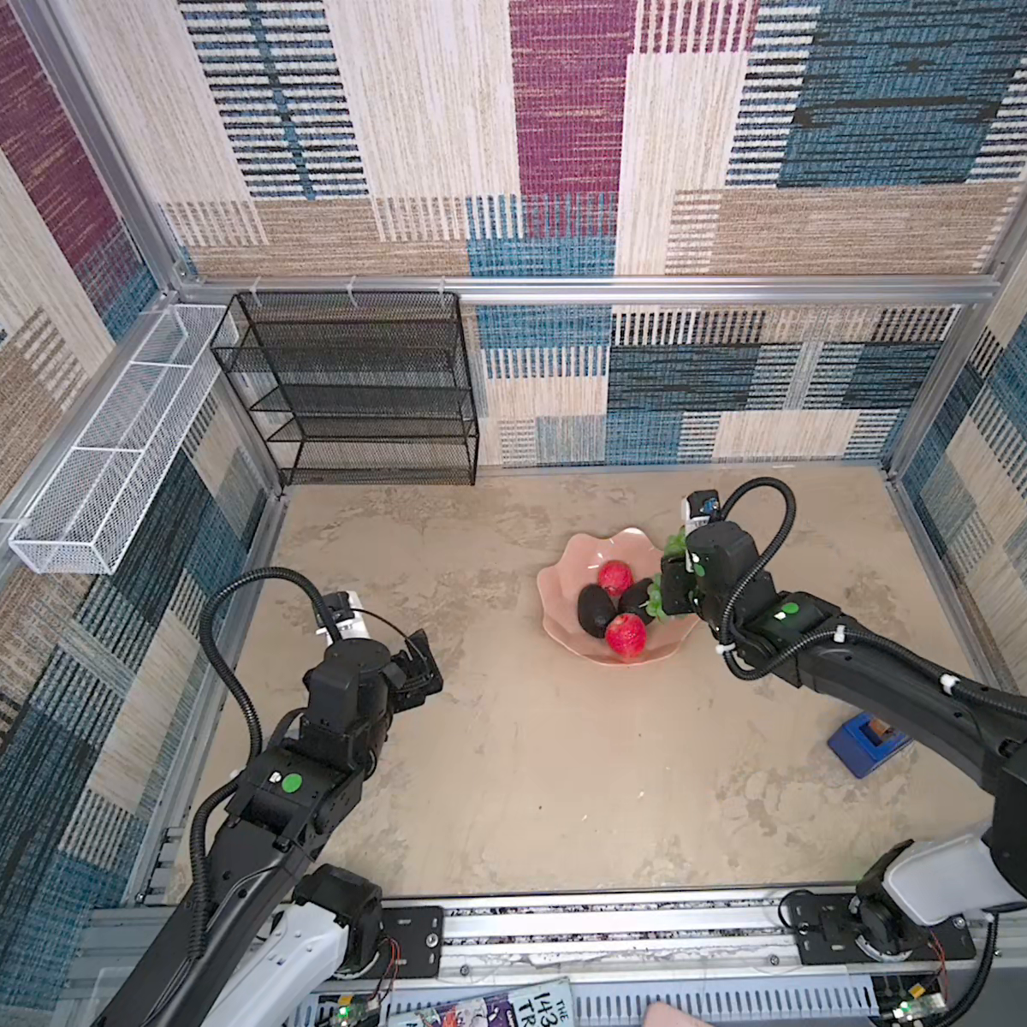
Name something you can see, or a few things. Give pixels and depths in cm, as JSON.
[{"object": "black wire shelf rack", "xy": [338, 395], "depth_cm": 114.1}]
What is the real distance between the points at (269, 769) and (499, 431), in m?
0.785
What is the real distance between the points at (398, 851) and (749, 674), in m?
0.508
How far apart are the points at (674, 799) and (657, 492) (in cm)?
55.0
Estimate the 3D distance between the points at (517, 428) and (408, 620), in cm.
40.9
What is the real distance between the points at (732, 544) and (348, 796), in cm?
41.3
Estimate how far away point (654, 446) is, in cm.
124.4
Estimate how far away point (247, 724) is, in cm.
58.4
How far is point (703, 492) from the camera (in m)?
0.754
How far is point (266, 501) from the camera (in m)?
1.264
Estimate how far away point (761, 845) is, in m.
0.821
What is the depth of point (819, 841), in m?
0.823
